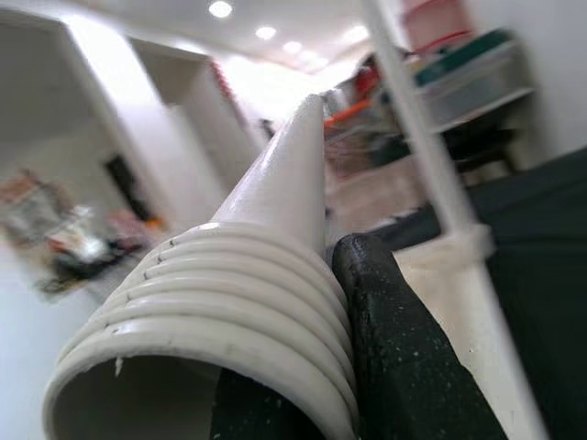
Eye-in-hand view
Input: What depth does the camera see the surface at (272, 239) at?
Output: Somewhere near 6.8 centimetres.
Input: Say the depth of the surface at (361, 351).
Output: 6.6 centimetres.
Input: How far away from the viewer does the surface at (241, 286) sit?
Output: 6.9 centimetres from the camera.
